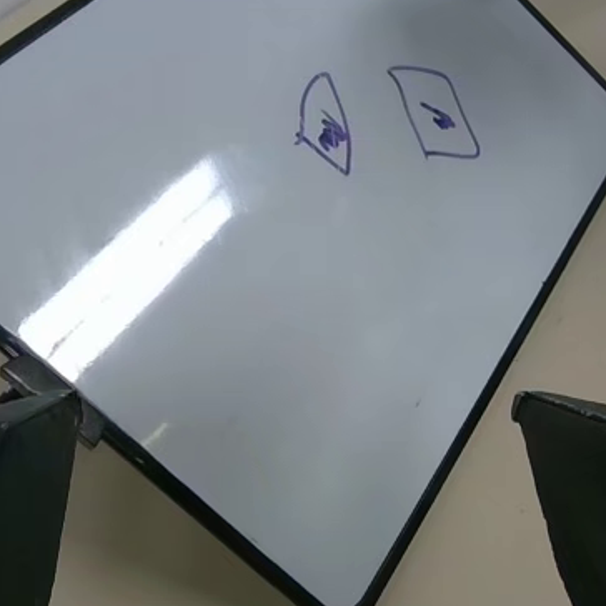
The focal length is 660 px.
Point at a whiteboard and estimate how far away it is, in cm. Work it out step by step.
Position in the image: (268, 195)
Edge pixels: (68, 5), (497, 375)
Size in the image = sqrt((497 - 68)^2 + (375 - 5)^2) = 567 px
True size: about 19.2 cm
Distance from the camera = focal length * true size / size in the image = 660 * 19.2 / 567 = 22.3 cm
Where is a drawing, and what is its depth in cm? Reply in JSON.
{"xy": [323, 130], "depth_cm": 23.7}
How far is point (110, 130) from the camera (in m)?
0.204
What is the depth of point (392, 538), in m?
0.206
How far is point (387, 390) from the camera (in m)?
0.219
